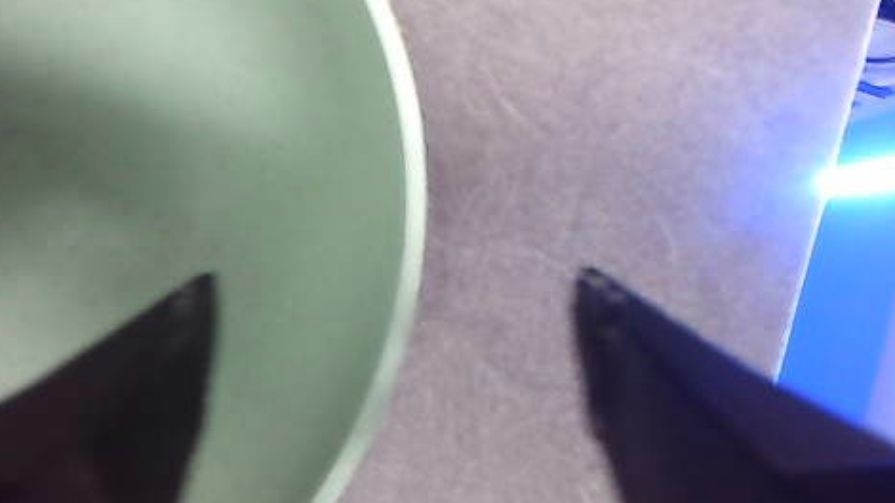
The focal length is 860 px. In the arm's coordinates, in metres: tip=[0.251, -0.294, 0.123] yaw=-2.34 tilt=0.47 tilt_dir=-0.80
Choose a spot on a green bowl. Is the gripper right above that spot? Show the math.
Green bowl: at (92, 65)
Going straight down, the gripper lands at: (396, 279)
Error right in the picture ≈ -0.074 m
Error up in the picture ≈ 0.055 m
Picture right, in the arm's axes = (cos(yaw), sin(yaw)) = (cos(-2.34), sin(-2.34)) = (-0.696, -0.718)
Picture up, in the arm's axes = (-sin(yaw), cos(yaw)) = (0.718, -0.696)
Move = error right × picture right + error up × picture up = -0.074 × (-0.696, -0.718) + 0.055 × (0.718, -0.696) = (0.091, 0.015) m
Goal = tip + move = (0.251, -0.294) + (0.091, 0.015) = (0.342, -0.279) m
Length of the move = √(0.091² + 0.015²) = 0.092 m
Lined up (within 0.02 m)? 0.092 ≥ 0.02, so no
